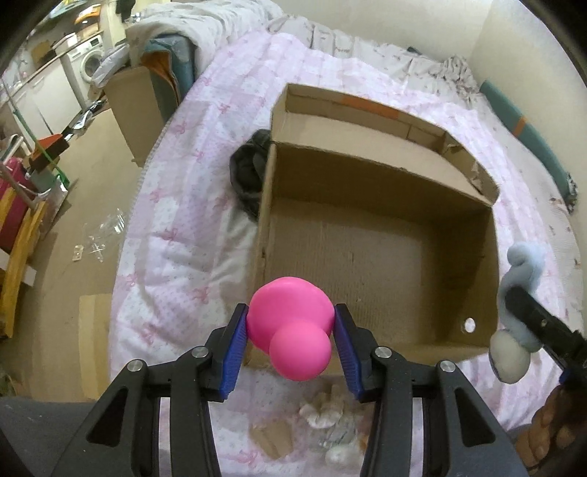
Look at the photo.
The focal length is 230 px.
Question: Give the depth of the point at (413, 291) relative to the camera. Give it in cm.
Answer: 27.3 cm

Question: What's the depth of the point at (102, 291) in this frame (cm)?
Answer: 67.5 cm

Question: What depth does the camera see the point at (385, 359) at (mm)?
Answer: 71 mm

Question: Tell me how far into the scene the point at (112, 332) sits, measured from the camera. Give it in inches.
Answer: 8.5 in

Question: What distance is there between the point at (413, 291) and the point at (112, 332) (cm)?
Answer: 41.2 cm

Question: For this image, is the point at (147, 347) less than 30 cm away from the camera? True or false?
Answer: true

